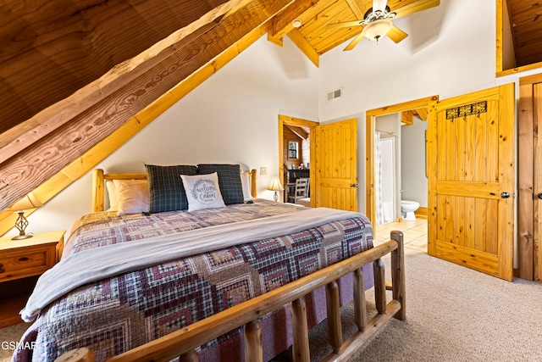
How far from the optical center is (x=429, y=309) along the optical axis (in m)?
1.82

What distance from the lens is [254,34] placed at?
11.3 ft

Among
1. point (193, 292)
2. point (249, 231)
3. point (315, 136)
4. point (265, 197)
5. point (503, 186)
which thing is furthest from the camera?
point (315, 136)

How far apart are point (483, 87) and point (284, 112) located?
2547 mm

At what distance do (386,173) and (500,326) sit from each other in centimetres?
345

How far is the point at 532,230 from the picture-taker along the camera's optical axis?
89.3 inches

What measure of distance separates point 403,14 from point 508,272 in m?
2.77

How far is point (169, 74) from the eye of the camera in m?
1.33

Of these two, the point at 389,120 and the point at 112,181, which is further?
the point at 389,120

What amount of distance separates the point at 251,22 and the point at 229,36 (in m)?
0.32

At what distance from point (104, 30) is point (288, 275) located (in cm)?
124

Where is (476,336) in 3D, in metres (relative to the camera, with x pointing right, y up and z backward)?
(1.38, -1.04, -1.53)

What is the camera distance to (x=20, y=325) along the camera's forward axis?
166 cm

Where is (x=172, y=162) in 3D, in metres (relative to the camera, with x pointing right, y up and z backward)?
(-1.25, 0.24, -2.88)

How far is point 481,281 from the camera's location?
225 cm

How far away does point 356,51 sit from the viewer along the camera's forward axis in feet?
12.1

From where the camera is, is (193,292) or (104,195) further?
(104,195)

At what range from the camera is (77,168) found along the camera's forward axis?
224 centimetres

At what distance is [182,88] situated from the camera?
2.83 meters

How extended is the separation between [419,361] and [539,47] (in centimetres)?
360

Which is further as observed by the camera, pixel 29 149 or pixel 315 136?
pixel 315 136

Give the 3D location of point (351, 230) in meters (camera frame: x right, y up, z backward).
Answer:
(0.58, -0.35, -1.64)

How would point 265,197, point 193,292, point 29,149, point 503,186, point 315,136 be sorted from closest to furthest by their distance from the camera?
point 29,149, point 193,292, point 503,186, point 265,197, point 315,136
